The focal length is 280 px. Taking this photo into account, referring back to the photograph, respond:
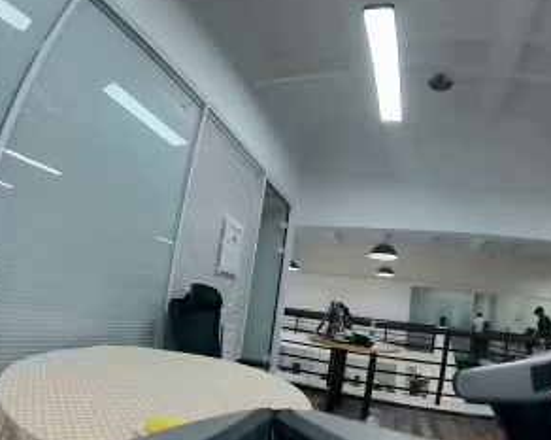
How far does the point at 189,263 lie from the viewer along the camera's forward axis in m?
1.841

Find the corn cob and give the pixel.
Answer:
(163,425)

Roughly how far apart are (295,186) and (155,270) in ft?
8.280

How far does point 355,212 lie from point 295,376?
7.484ft

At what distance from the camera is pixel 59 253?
1.032 meters

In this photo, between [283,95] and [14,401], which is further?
[283,95]

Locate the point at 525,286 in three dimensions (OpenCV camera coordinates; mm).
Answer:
(3825, 840, 3506)

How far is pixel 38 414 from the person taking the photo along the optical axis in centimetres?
40.5

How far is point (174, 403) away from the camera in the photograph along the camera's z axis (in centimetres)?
64.7

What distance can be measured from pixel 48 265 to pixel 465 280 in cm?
484.6

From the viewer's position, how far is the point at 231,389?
0.834 metres

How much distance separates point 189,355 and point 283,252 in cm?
240.8

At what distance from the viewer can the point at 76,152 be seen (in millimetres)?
1125

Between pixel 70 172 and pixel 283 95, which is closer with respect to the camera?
pixel 70 172

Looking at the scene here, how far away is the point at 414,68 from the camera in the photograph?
2423 mm

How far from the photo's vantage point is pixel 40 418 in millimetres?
395

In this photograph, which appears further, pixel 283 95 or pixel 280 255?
pixel 280 255

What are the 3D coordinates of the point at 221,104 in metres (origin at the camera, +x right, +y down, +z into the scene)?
(-0.416, -0.923, 2.228)
